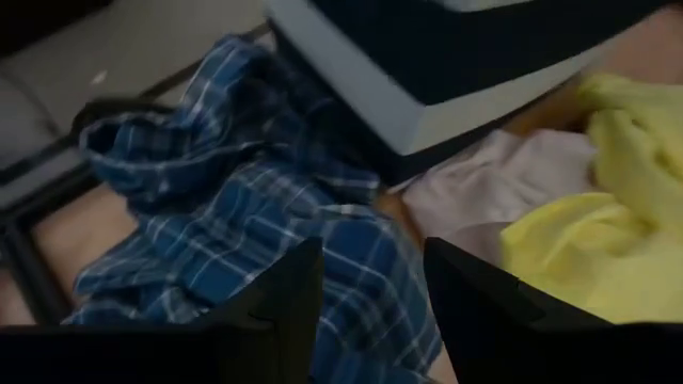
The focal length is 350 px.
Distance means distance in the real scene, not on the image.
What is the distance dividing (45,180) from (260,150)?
246mm

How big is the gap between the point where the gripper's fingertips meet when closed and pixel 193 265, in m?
0.132

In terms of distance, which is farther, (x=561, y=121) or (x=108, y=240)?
(x=561, y=121)

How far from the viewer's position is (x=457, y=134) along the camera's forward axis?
28.9 cm

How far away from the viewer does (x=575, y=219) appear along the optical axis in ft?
0.937

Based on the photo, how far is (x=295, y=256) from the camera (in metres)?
0.090

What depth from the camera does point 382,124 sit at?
0.251 metres

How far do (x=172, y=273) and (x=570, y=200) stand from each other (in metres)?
0.321

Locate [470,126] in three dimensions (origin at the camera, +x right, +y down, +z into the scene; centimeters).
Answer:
(10.3, -5.7, 28.3)

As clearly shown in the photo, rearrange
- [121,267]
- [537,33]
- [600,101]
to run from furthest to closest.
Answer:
[600,101] → [121,267] → [537,33]

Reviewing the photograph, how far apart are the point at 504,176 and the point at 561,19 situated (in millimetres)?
169

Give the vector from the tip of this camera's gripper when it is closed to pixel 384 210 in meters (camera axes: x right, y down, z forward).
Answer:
(0.030, -0.004, 0.236)

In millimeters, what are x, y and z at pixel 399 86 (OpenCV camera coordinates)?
(33, -65, 208)

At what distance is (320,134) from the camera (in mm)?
291

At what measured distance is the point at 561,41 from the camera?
209mm

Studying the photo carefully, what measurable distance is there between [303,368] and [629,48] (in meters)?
0.620

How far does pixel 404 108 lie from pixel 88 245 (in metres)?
0.313

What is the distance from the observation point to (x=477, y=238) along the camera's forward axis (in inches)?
12.56

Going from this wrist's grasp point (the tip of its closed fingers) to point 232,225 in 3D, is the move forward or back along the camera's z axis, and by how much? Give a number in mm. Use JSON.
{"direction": "forward", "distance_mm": 106}

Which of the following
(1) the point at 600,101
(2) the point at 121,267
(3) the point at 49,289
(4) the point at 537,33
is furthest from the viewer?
(1) the point at 600,101

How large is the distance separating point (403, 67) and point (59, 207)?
0.355m

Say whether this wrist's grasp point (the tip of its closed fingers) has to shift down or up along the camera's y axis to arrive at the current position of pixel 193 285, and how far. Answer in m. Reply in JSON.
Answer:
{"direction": "down", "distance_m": 0.031}

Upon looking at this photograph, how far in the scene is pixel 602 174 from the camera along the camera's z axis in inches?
12.67

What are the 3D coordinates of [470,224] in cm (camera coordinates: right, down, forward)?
(11.6, 2.7, 31.9)

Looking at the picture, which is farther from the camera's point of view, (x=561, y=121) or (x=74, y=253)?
(x=561, y=121)

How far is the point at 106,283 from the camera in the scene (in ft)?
0.723

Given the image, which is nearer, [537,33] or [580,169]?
[537,33]
